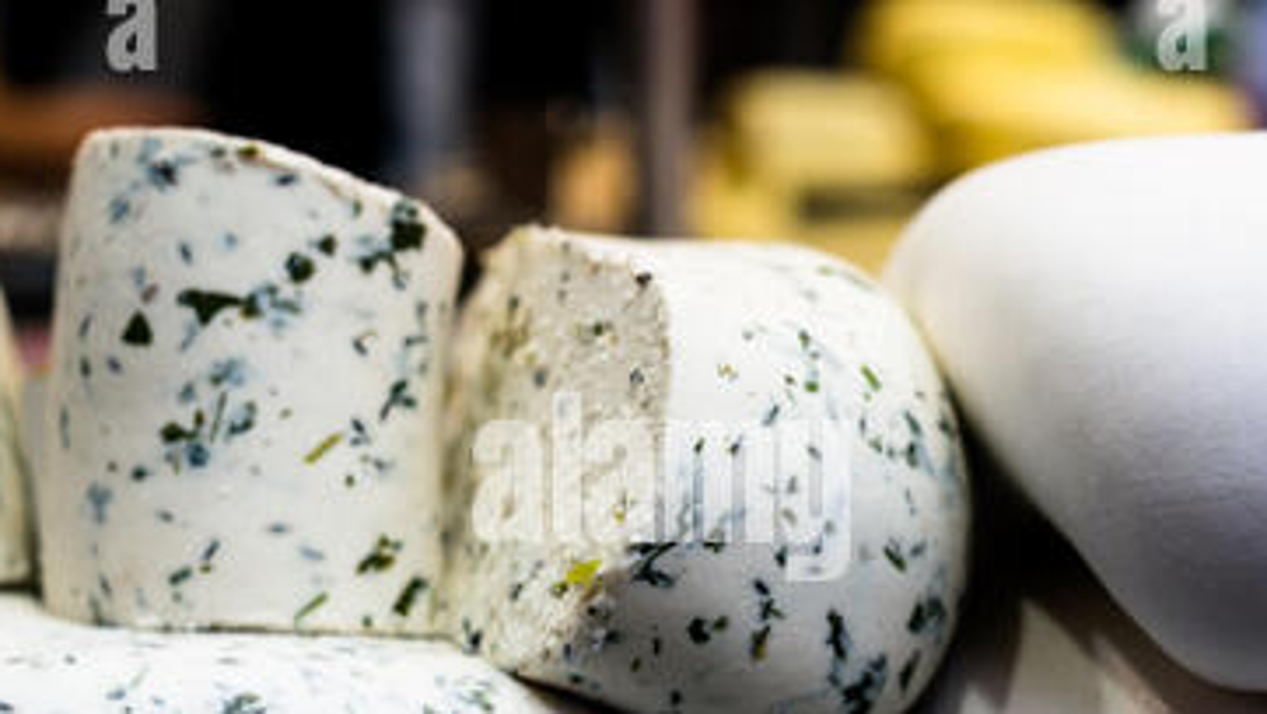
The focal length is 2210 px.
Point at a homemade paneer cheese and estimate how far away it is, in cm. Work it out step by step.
Location: (701, 488)
Edge pixels: (470, 306), (932, 670)
Apparent size = √((932 − 470)² + (670 − 306)²) = 588 px
True size ≈ 12.0 cm
Distance from the camera = focal length × true size / apparent size = 2210 × 12.0 / 588 = 45.1 cm
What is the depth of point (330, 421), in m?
0.469
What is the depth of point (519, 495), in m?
0.468
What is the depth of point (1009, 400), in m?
0.458
